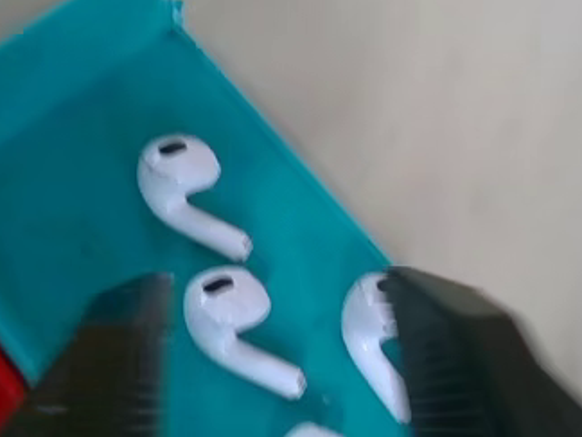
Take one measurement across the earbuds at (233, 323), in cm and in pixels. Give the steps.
Physical size ≈ 2.8 cm
Endpoints: (210, 271), (261, 386)
Size in pixels = √((261 - 210)² + (386 - 271)²) = 126 px
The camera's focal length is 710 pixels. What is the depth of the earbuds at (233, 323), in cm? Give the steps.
Depth = focal length · physical size / size in pixels = 710 · 2.8 / 126 = 15.8 cm
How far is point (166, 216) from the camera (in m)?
0.166
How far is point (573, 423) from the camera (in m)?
0.065
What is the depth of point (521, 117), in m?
0.195
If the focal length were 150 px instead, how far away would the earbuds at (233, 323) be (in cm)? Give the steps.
Depth = focal length · physical size / size in pixels = 150 · 2.8 / 126 = 3.3 cm
